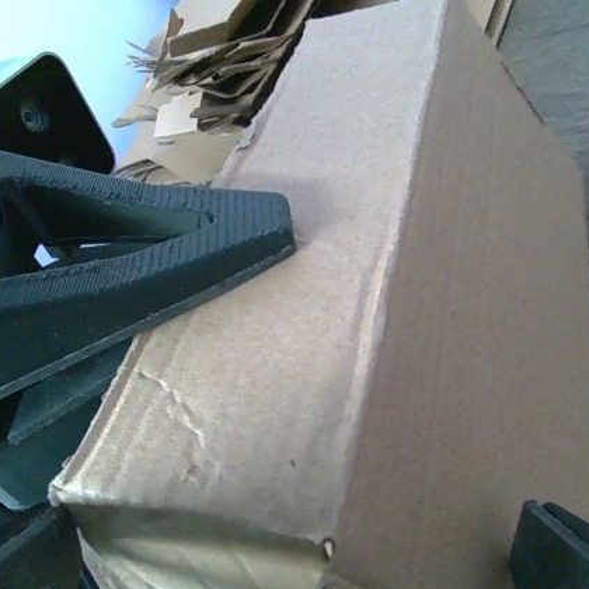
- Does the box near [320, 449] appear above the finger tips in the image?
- Yes.
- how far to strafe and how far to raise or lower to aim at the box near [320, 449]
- Right 0.1 in, then up 0.9 in.
